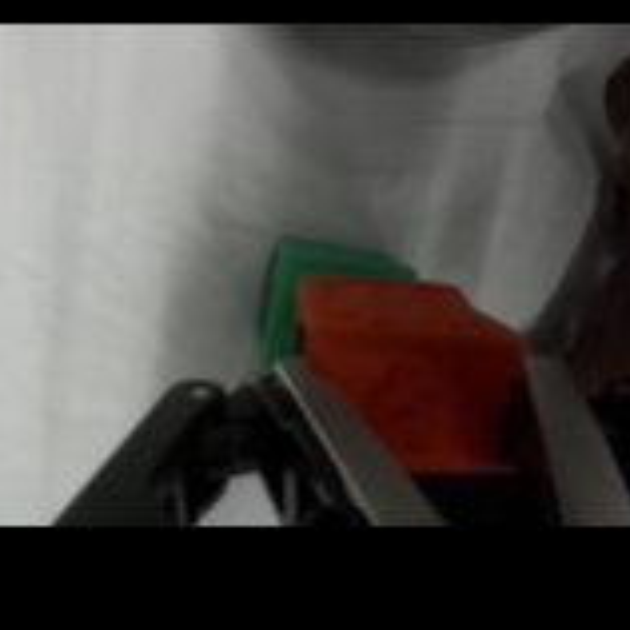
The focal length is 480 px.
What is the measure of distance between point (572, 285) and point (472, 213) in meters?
0.063

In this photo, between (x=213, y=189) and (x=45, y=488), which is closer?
(x=213, y=189)

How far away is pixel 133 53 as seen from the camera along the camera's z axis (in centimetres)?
20.4

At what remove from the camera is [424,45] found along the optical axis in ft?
0.705

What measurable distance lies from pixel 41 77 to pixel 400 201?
0.174 meters

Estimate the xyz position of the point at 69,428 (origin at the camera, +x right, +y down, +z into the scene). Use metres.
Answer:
(-0.124, 0.058, 0.242)

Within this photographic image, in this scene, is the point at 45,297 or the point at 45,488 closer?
the point at 45,297

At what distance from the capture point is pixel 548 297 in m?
0.247

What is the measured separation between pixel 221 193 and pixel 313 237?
0.158ft

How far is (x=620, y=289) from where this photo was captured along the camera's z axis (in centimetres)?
21.4

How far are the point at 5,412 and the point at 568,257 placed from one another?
290 millimetres

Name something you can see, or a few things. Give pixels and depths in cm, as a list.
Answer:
- red cube (412,368): 11.6 cm
- green cube (305,261): 19.8 cm

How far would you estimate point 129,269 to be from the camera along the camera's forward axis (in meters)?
0.226

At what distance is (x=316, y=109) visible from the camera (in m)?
0.217

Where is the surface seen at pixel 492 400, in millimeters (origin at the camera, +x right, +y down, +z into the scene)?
(41, 20, 118)

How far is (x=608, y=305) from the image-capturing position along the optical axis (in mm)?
216

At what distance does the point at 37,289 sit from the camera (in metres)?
0.224
